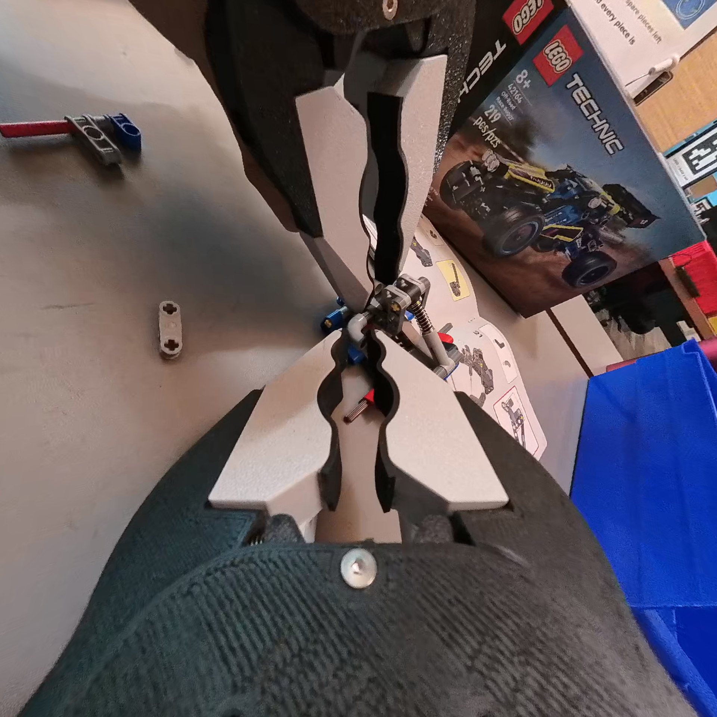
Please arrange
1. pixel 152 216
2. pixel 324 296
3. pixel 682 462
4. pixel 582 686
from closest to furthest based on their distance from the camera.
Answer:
pixel 582 686 → pixel 152 216 → pixel 324 296 → pixel 682 462

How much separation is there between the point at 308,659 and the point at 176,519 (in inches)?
1.44

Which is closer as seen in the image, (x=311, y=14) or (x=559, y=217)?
(x=311, y=14)

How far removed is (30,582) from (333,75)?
0.189 m

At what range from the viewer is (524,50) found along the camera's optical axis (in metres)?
0.187

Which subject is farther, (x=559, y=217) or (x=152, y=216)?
(x=559, y=217)

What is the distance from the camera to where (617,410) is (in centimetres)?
31.1

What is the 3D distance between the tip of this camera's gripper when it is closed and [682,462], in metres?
0.265

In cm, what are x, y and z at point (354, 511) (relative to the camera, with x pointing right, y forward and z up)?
(-0.2, 15.0, -7.7)

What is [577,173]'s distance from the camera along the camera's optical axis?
0.728 feet

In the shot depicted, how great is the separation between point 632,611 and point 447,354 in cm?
18.8

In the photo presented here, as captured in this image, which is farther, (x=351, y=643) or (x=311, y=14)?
(x=311, y=14)

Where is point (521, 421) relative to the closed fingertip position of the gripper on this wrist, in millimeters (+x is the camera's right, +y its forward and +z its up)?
(141, 106, -69)

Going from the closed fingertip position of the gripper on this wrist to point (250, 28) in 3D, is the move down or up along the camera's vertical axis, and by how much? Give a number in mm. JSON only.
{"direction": "up", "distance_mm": 61}

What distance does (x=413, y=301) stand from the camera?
0.493ft

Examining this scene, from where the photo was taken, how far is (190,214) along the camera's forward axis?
0.153 metres

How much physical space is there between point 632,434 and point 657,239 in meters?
0.167

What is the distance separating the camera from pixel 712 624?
0.916 ft

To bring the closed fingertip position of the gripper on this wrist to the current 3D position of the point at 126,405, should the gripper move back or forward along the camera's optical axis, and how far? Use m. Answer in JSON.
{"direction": "back", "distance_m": 0.040}

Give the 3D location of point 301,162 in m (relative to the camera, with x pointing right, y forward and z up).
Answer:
(-0.018, 0.093, 0.060)

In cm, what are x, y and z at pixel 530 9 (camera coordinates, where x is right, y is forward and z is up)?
(10.0, 17.5, 20.3)

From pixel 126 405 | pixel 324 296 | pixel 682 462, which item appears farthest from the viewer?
pixel 682 462

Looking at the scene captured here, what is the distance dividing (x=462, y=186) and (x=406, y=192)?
0.160 metres

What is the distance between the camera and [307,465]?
0.232ft

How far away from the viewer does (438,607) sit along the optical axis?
0.045 meters

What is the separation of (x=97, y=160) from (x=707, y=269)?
71.47 inches

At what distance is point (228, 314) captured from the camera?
14.7 centimetres
